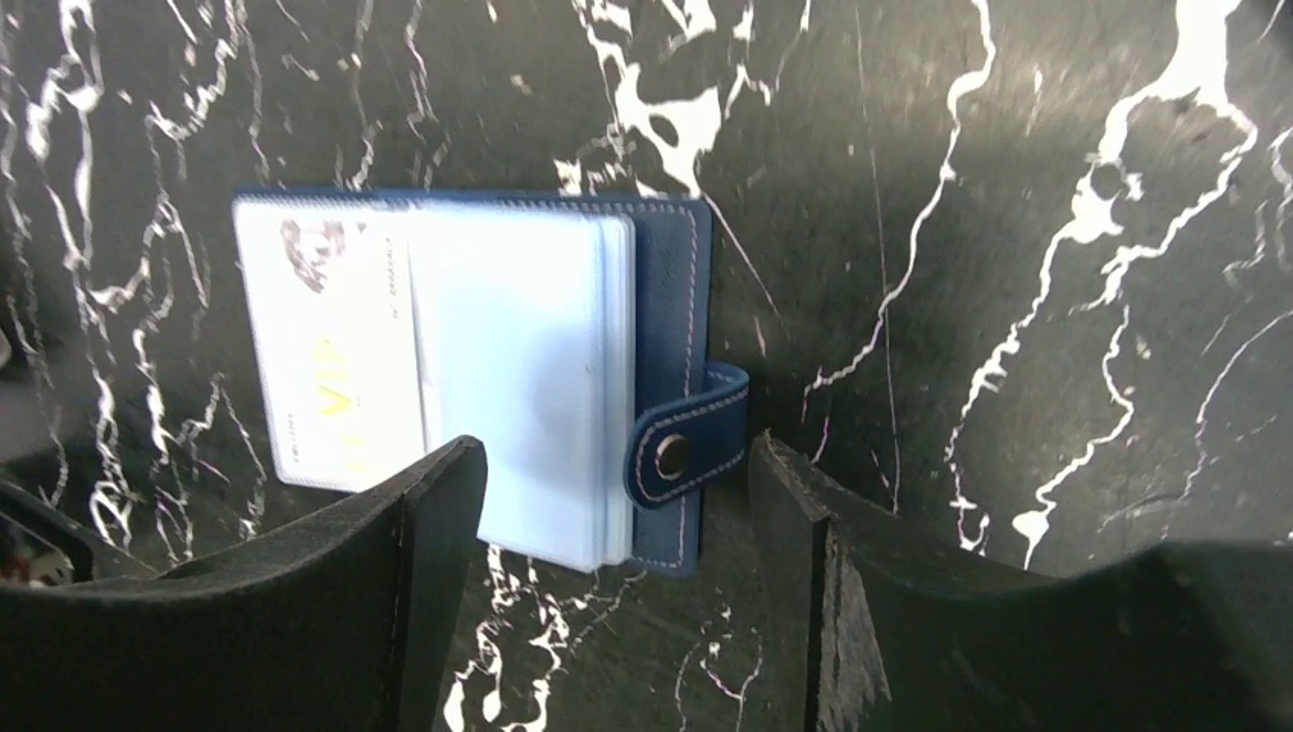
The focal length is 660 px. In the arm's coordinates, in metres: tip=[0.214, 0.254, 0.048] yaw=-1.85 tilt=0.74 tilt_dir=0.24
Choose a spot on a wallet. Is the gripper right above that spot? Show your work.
Wallet: pixel (438, 244)
Where the gripper would land: (657, 417)
Gap right in the image: about -0.060 m
Gap up in the image: about 0.044 m
Image right, in the arm's axes = (cos(yaw), sin(yaw)) = (cos(-1.85), sin(-1.85)) = (-0.276, -0.961)
Image up, in the arm's axes = (-sin(yaw), cos(yaw)) = (0.961, -0.276)
Move = gap right * image right + gap up * image up = -0.060 * (-0.276, -0.961) + 0.044 * (0.961, -0.276) = (0.059, 0.046) m
Target = tip + move = (0.214, 0.254) + (0.059, 0.046) = (0.273, 0.300) m
Length of the move = sqrt(0.059^2 + 0.046^2) = 0.075 m
Lined up (within 0.02 m)? 0.075 >= 0.02, so no
